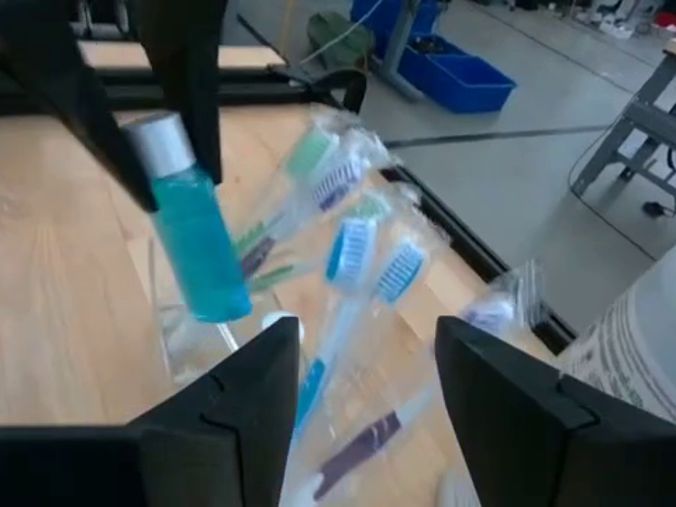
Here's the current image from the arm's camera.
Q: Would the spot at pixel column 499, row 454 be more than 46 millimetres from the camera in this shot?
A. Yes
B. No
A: A
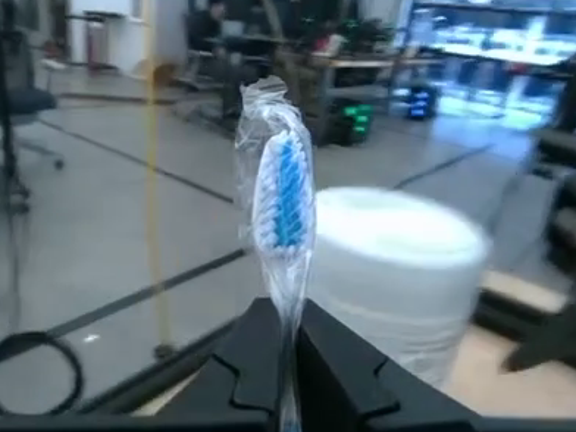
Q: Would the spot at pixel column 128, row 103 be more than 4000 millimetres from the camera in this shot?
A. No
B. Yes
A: B
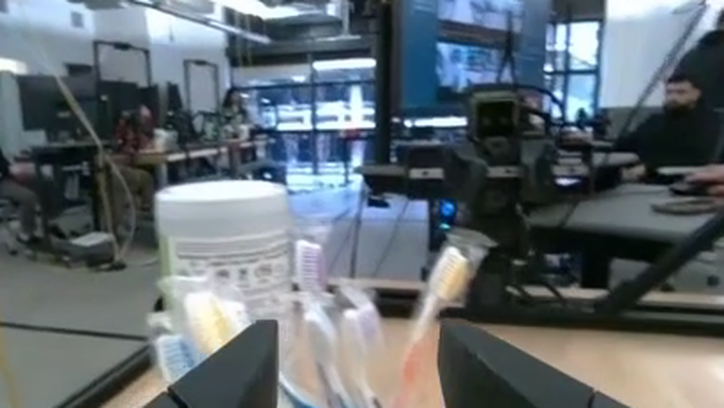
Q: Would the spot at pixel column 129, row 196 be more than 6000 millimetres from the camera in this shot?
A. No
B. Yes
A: A
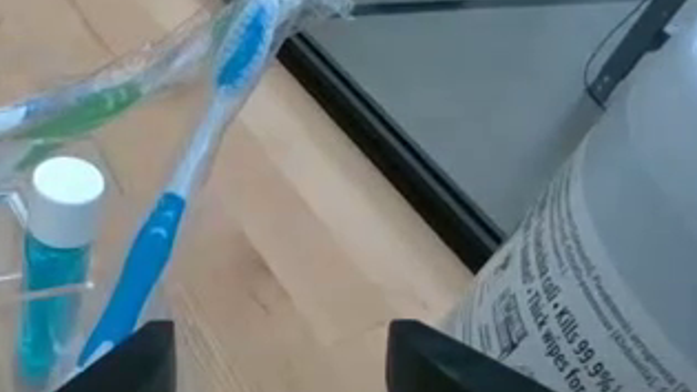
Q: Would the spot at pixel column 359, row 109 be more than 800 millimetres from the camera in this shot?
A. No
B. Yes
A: A
